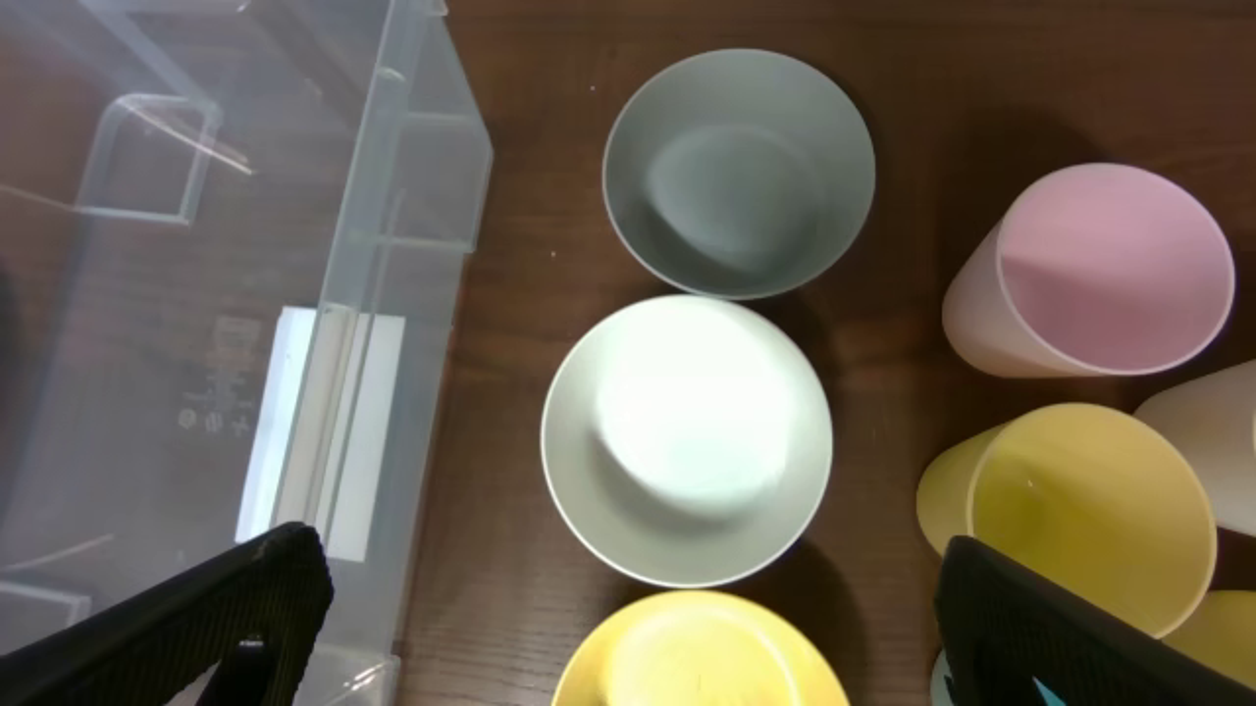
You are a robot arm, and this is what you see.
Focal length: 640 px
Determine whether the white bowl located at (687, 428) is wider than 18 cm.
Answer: No
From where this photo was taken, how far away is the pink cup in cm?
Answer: 27.3
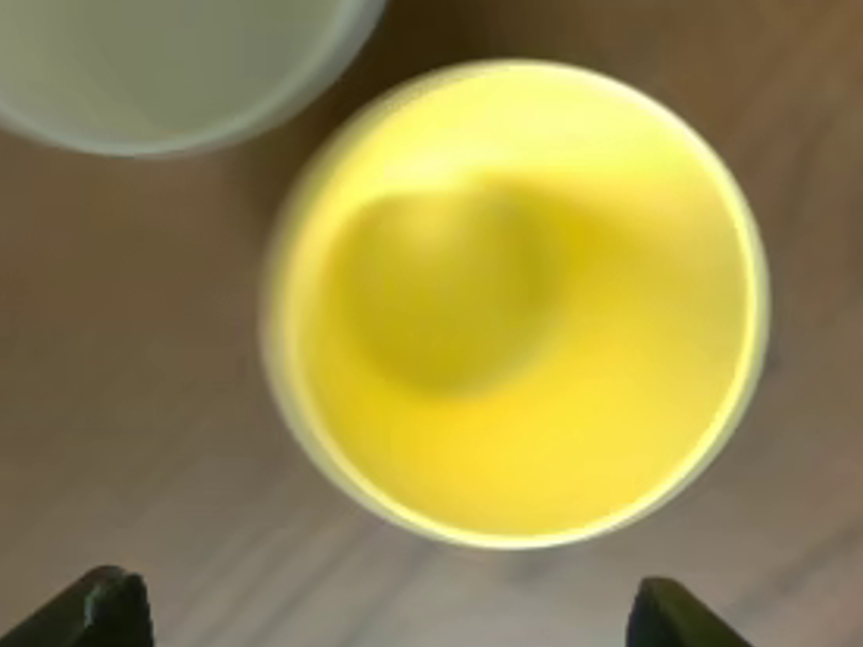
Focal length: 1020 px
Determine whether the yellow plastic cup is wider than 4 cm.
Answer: Yes
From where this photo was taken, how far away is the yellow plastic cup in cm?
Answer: 24.0
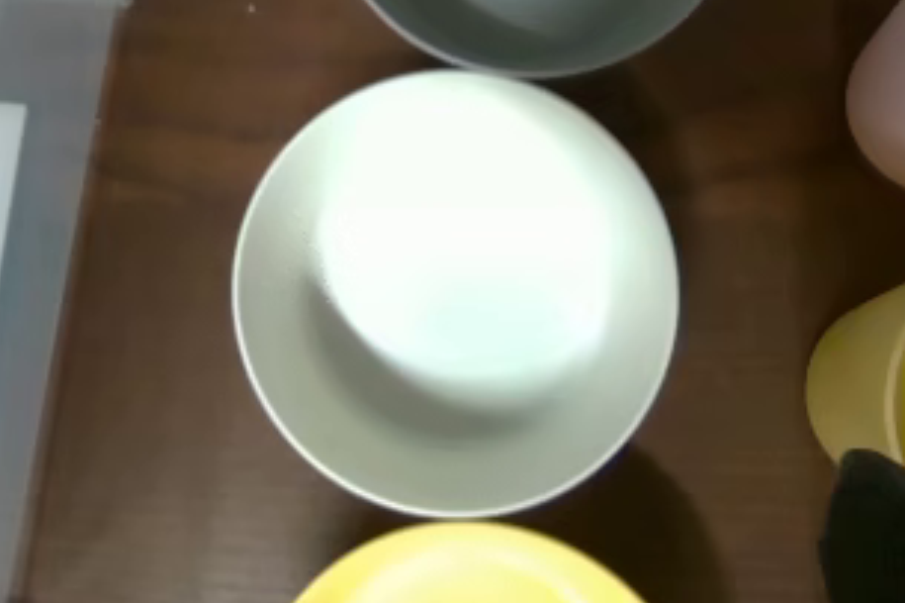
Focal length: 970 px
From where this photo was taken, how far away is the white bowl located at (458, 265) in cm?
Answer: 30.2
